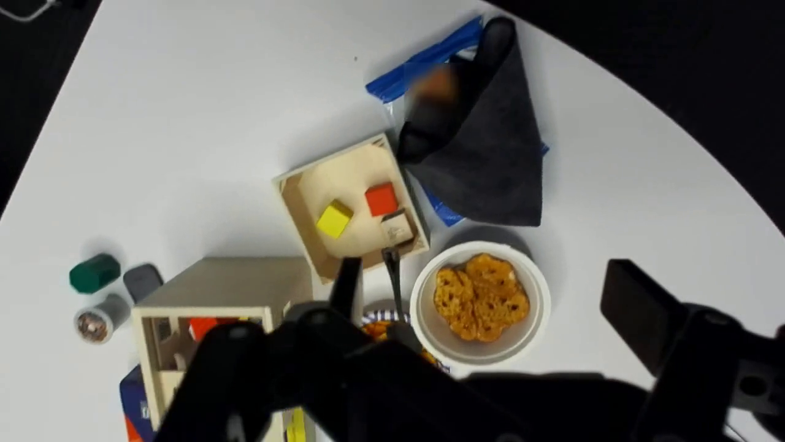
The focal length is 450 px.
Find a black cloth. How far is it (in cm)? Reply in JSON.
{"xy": [496, 160], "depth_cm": 43.2}
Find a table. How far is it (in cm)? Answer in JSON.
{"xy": [202, 123], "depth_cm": 52.9}
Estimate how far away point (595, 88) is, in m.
0.484
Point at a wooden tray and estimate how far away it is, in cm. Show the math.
Pixel: (318, 185)
Endpoints: (329, 155), (376, 265)
Span in the image = √((376 − 329)² + (265 − 155)²) = 120 px
True span ≈ 14.0 cm
Depth = focal length × true span / span in the image = 450 × 14.0 / 120 = 52.5 cm
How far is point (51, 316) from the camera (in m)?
0.617
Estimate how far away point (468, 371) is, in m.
0.568
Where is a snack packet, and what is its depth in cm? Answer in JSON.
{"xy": [425, 61], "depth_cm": 48.0}
